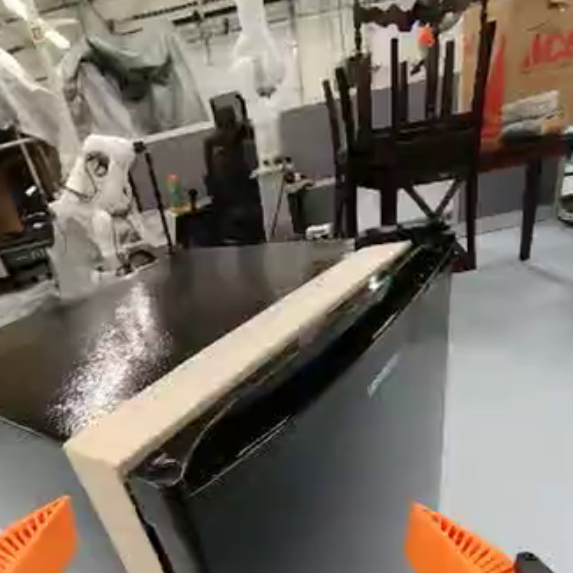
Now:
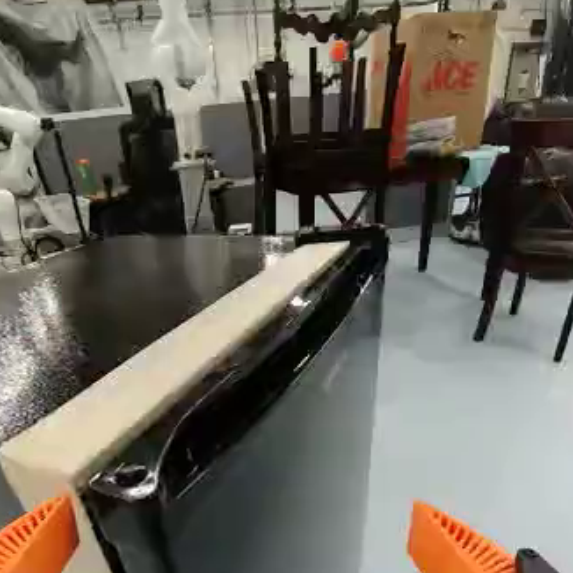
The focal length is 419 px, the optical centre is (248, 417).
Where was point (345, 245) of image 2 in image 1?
[405, 245]
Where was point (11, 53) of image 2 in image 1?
[108, 83]
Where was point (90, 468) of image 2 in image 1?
[132, 460]
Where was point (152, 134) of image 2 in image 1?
[234, 145]
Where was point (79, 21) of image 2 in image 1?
[168, 44]
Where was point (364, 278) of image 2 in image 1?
[424, 278]
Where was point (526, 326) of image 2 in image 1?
out of view
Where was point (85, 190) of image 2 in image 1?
[172, 205]
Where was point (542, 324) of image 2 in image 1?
out of view
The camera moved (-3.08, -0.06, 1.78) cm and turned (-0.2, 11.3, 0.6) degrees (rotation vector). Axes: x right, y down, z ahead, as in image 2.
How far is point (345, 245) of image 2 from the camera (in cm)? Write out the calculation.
In image 1: (405, 245)
Lens distortion: small
Without the rotation = (405, 245) rotated by (0.2, -11.3, -0.6) degrees = (315, 251)
Disparity in x = 315 - 345 = -30 px
Pixels from centre = 315 - 248 = 67 px
Depth = (focal length * move right - pixels from centre * move ahead) / disparity = (419 * (-3.08) - 67 * 1.78) / (-30) = (-1290.52 - 119.26) / (-30) = -1409.78 / (-30) = 47.0 cm
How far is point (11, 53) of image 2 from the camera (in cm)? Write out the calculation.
In image 1: (108, 83)
Lens distortion: too large to triangulate
Depth by eye ~ 291.5 cm
